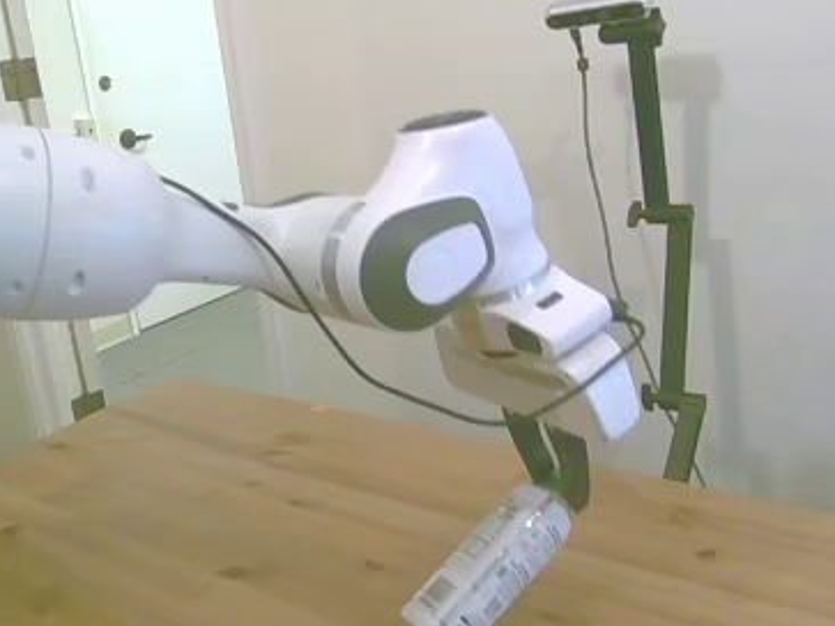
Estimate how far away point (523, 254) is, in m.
0.673
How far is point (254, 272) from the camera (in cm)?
68.3
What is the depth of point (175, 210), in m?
0.533
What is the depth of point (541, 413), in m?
0.713
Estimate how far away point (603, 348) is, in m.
0.657
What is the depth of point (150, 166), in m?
0.526
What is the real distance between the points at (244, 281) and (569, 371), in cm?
24.5
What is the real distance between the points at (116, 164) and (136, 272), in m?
0.061
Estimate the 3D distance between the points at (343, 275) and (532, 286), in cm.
15.0
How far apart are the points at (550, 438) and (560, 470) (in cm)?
3.2
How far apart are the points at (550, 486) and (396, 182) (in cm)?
31.7
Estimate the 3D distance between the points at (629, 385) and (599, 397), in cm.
2.8
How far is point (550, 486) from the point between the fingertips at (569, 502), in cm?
2.0
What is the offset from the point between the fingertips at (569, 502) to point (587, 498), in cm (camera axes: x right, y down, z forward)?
1.0, -0.9, -1.9
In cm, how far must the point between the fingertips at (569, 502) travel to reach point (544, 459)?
4.4
